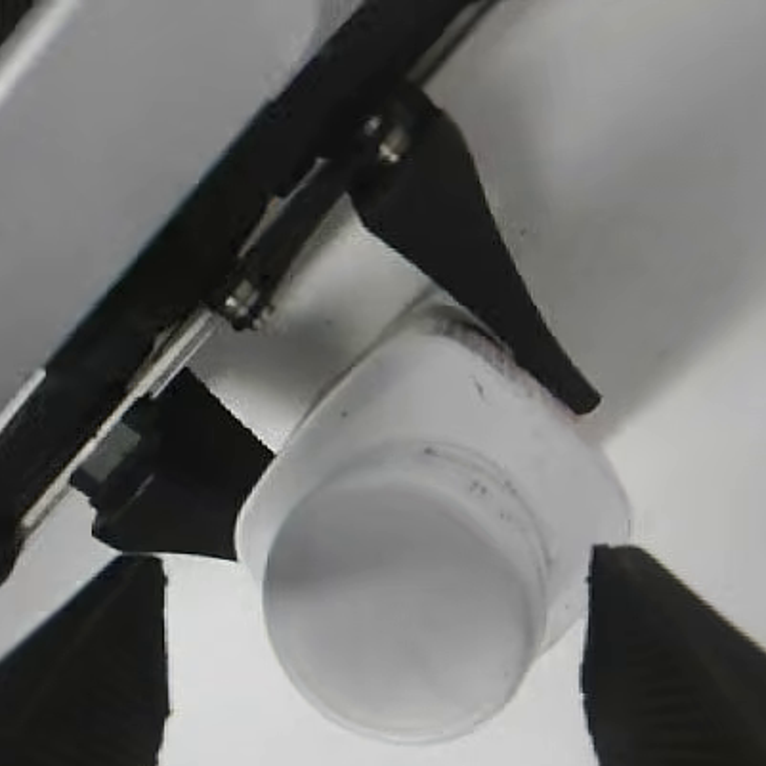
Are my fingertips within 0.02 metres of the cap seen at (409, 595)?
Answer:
Yes
